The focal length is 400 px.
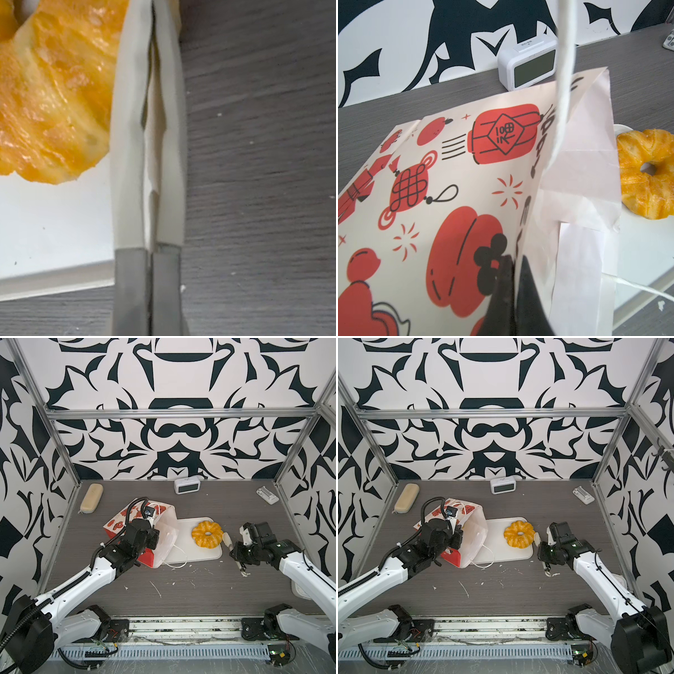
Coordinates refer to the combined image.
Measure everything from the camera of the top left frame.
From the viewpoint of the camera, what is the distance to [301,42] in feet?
0.552

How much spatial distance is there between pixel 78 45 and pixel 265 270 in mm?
112

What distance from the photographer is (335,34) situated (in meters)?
0.165

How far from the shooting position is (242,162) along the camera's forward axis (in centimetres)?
17.5

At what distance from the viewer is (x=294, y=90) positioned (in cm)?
16.9

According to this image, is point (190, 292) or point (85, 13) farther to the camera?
point (190, 292)

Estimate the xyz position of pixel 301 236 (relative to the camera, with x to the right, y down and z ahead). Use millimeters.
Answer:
(54, 27, 167)

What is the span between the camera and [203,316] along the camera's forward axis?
179 mm

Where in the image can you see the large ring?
[2, 47]

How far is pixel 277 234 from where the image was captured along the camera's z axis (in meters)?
0.169

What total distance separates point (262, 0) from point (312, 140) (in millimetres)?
56

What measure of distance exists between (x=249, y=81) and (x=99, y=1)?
0.221 feet

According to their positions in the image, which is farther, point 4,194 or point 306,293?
point 4,194

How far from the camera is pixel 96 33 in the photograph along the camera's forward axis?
14.5 centimetres

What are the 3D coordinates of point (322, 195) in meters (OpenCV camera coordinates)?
(0.061, 0.011, 0.164)

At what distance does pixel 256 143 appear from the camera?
17.3 centimetres

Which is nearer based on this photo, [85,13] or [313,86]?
[85,13]

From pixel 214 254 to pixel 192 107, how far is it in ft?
0.203
